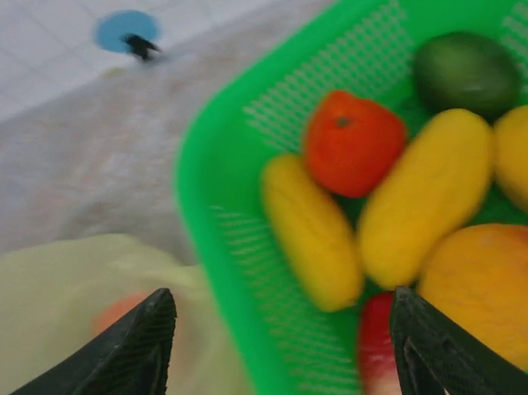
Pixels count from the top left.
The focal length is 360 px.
Q1. Which way in the image would the fake fruits need to slide to cover the long yellow fruit at (x=312, y=230), left or right?
A1. Left.

Q2. If the fake fruits drifted to the right in the image, would it gain clearance from the long yellow fruit at (x=312, y=230)?
A2. Yes.

